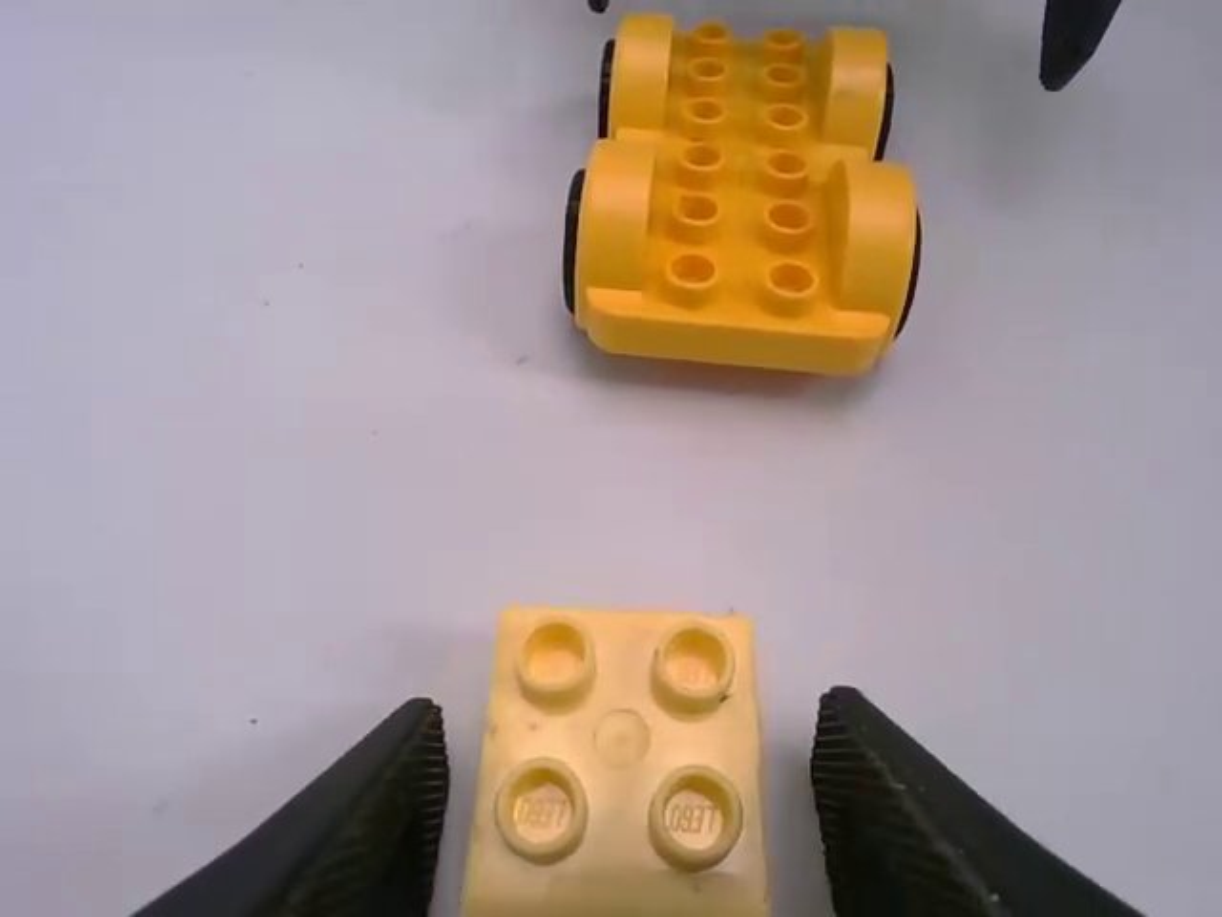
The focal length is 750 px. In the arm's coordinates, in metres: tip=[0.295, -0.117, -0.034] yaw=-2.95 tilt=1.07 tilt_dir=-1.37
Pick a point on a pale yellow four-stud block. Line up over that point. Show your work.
Pale yellow four-stud block: pixel (623, 734)
Going straight down, the gripper lands at: (631, 736)
Error right in the image ≈ -0.001 m
Error up in the image ≈ -0.004 m
Image right, in the arm's axes = (cos(yaw), sin(yaw)) = (cos(-2.95), sin(-2.95)) = (-0.982, -0.190)
Image up, in the arm's axes = (-sin(yaw), cos(yaw)) = (0.190, -0.982)
Move = error right × image right + error up × image up = -0.001 × (-0.982, -0.190) + (-0.004) × (0.190, -0.982) = (0.000, 0.004) m
Goal = tip + move = (0.295, -0.117) + (0.000, 0.004) = (0.295, -0.113) m
Distance to move = √(0.000² + 0.004²) = 0.004 m
Lined up to begin with (within 0.02 m)? 0.004 < 0.02, so yes
